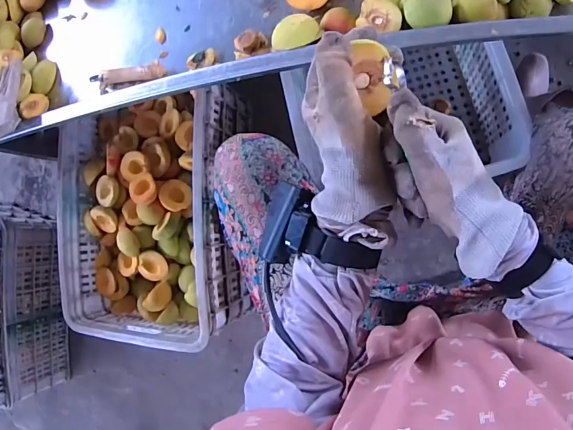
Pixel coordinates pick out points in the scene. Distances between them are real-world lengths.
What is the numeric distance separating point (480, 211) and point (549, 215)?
18.0cm

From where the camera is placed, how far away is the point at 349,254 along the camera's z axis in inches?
13.17

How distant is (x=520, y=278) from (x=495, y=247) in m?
0.038

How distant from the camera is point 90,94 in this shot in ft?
1.939

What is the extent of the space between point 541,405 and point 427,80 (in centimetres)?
74.1

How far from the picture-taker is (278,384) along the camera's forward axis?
338 mm

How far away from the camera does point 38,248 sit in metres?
0.925

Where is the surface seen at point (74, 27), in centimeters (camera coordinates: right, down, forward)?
(-39.2, -30.9, 61.0)

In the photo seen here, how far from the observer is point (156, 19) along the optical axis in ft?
1.840

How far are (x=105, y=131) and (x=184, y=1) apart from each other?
0.429 meters

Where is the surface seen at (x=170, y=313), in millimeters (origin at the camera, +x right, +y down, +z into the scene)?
(-229, 194, 771)

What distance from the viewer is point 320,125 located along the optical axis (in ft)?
1.045

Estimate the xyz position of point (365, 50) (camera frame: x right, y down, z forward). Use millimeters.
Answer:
(60, -128, 299)

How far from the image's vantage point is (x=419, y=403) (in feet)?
0.874

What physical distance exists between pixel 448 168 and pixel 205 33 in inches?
16.39

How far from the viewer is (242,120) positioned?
2.909 ft

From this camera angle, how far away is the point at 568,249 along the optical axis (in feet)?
1.225
